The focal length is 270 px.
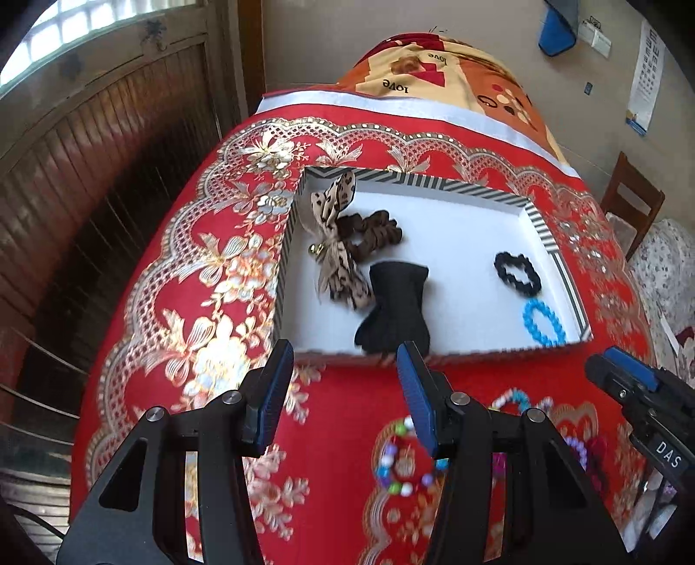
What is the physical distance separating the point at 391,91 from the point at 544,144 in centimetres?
36.8

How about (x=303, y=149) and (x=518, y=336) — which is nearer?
(x=518, y=336)

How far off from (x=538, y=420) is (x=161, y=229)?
0.39 metres

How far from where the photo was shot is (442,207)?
327 mm

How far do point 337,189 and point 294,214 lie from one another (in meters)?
0.05

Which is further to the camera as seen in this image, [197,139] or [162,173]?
[197,139]

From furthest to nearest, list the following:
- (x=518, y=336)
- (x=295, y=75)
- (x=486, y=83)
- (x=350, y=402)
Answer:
(x=295, y=75), (x=486, y=83), (x=518, y=336), (x=350, y=402)

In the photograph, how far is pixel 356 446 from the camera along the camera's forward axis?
0.588 feet

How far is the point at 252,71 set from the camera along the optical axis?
548mm

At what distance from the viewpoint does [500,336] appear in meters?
0.23

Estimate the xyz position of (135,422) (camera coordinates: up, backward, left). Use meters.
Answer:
(-0.125, -0.164, 0.189)

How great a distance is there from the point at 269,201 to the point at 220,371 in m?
0.21

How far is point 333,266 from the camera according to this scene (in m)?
0.25

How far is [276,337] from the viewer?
18.9 cm

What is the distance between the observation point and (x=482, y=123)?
0.39 m

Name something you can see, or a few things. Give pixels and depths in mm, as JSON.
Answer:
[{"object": "tablecloth", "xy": [347, 391], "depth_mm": 203}, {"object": "leopard-print cloth bow", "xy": [334, 244], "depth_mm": 255}, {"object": "soft brown fabric scrunchie", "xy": [369, 235], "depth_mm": 262}, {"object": "matt black cloth bow", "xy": [392, 313], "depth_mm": 183}]

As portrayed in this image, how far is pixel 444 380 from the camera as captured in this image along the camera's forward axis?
0.09 m

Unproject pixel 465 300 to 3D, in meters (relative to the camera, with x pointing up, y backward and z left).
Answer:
(-0.015, -0.253, -0.123)
